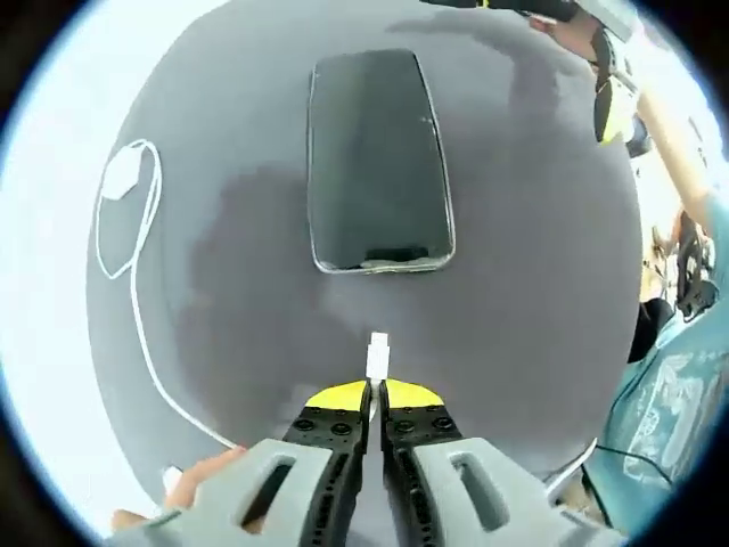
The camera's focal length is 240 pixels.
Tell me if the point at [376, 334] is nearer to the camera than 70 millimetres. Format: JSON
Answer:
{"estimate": false}
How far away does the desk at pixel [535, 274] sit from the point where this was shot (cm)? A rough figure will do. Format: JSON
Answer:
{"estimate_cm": 13}
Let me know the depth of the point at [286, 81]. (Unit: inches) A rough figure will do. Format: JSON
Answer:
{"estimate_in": 5}
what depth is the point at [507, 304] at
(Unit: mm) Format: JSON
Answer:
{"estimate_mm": 127}
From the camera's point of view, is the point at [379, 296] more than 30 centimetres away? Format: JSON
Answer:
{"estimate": false}
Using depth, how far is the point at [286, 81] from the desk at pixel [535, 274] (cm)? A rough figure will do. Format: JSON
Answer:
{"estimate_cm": 23}
